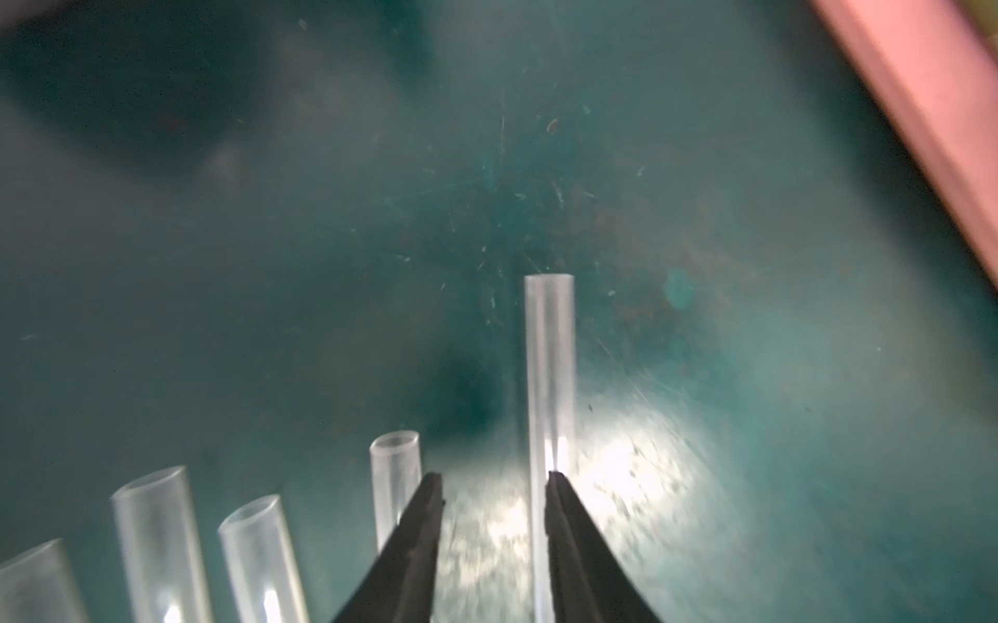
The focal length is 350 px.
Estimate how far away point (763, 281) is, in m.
0.127
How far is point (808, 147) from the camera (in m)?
0.128
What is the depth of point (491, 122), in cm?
12.2
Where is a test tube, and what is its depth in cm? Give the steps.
Location: (154, 507)
Edges: (122, 557), (199, 543)
Size in pixels = √((199 - 122)² + (557 - 543)²) = 78 px
Real size ≈ 2.4 cm
Distance from the camera = focal length · real size / size in pixels = 350 · 2.4 / 78 = 10.8 cm
